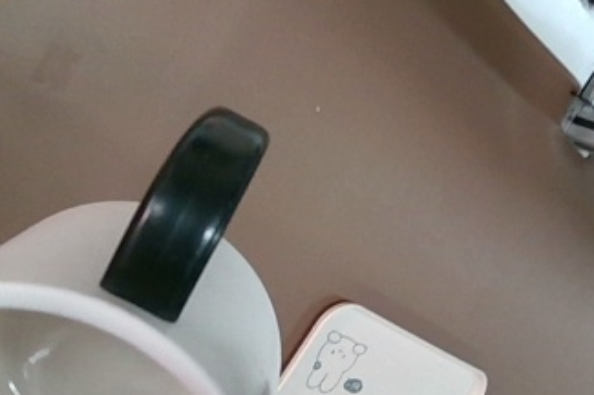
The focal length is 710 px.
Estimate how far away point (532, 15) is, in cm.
71.3
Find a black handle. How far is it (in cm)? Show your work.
Location: (185, 211)
Edge pixels: (148, 189), (223, 230)
Size in the image = √((223 − 148)² + (230 − 189)²) = 85 px
Actual size ≈ 1.7 cm
Depth = focal length × actual size ÷ size in the image = 710 × 1.7 ÷ 85 = 14.2 cm
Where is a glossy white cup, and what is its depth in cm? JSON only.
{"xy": [2, 388], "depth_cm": 19.2}
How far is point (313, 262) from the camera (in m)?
0.661
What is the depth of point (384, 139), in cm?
65.9
